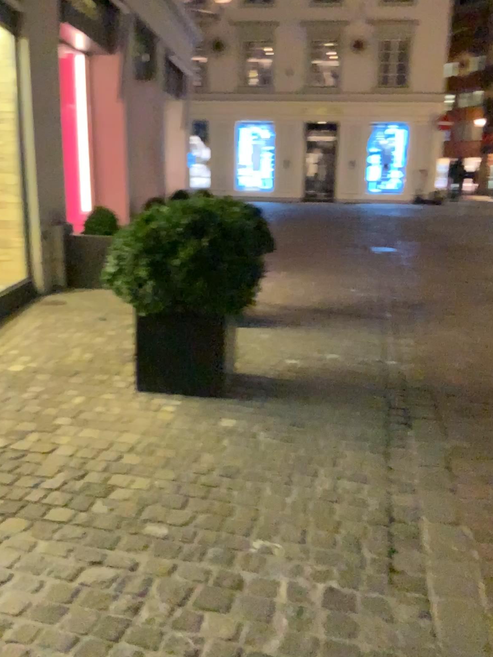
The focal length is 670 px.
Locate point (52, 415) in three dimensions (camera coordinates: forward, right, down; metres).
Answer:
(3.26, -0.93, 0.42)

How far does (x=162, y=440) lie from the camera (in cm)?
303

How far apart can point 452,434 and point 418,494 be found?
674mm

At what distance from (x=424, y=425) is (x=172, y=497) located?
4.69 ft

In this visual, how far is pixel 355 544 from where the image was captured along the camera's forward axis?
7.45ft

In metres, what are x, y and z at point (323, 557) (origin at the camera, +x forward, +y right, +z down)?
(2.19, 0.25, 0.75)

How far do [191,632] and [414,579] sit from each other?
2.44ft

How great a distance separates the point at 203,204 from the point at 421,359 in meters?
1.81

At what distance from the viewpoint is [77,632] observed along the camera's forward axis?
1.77 metres

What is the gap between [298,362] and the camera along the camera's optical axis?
14.1 ft

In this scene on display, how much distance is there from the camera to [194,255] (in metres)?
3.32

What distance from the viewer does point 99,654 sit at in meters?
1.69

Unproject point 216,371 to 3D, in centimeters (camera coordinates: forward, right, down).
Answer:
(358, -16, 23)

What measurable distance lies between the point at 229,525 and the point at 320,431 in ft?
3.30

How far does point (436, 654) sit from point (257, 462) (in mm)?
1239

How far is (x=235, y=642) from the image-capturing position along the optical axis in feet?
5.81

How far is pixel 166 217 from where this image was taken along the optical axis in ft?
11.4

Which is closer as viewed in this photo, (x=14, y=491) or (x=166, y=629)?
(x=166, y=629)

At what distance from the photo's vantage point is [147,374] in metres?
3.65
